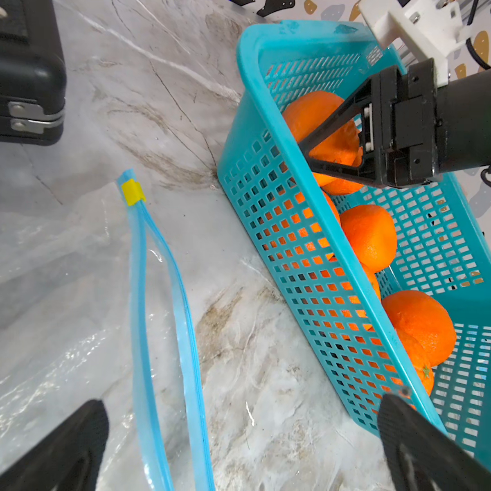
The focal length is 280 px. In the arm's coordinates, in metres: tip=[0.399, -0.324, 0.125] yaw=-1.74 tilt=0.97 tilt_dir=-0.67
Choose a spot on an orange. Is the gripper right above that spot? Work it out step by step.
Orange: at (418, 316)
Where the gripper would land: (148, 388)
Offset right in the picture ≈ 0.242 m
Offset up in the picture ≈ 0.054 m
Picture right, in the arm's axes = (cos(yaw), sin(yaw)) = (cos(-1.74), sin(-1.74)) = (-0.168, -0.986)
Picture up, in the arm's axes = (-sin(yaw), cos(yaw)) = (0.986, -0.168)
Move = offset right × picture right + offset up × picture up = 0.242 × (-0.168, -0.986) + 0.054 × (0.986, -0.168) = (0.013, -0.248) m
Goal = tip + move = (0.399, -0.324) + (0.013, -0.248) = (0.412, -0.572) m
Length of the move = √(0.013² + (-0.248)²) = 0.248 m
Lined up (within 0.02 m)? 0.248 ≥ 0.02, so no
